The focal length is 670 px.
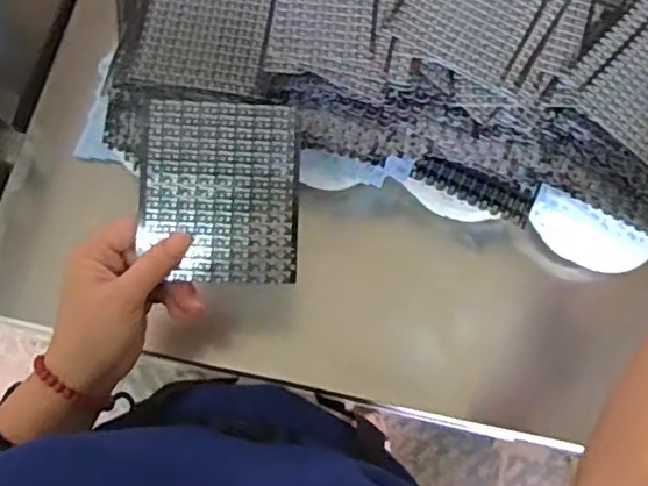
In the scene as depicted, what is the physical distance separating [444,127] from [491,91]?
0.047 metres

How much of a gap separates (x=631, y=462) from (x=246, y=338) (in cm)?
43.7

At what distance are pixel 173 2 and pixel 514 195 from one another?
1.077 ft

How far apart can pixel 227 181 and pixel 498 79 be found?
0.229 meters

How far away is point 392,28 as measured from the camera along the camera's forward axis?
1.715 ft

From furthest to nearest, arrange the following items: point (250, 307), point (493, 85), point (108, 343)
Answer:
point (250, 307) > point (493, 85) > point (108, 343)

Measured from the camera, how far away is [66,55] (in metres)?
0.666

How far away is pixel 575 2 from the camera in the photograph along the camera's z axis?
1.760 ft

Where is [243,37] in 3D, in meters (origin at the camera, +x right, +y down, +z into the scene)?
(-0.064, -0.162, 0.521)

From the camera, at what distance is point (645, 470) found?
407 millimetres

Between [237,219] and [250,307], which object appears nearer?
[237,219]

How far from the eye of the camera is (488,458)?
1.383m

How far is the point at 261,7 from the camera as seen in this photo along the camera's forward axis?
526 mm

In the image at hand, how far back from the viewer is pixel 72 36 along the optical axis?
669 mm

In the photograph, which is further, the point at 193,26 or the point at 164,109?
the point at 193,26

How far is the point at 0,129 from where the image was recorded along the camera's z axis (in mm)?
627

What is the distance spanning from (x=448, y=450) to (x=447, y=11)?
1.058 meters

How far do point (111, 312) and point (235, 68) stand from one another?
0.713 ft

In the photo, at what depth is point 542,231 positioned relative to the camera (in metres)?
0.617

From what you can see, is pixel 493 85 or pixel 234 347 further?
pixel 234 347

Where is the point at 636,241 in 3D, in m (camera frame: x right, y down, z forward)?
(0.275, -0.002, 0.592)

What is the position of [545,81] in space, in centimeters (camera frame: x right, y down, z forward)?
(17.3, -12.6, 51.9)

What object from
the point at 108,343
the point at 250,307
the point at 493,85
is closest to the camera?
the point at 108,343
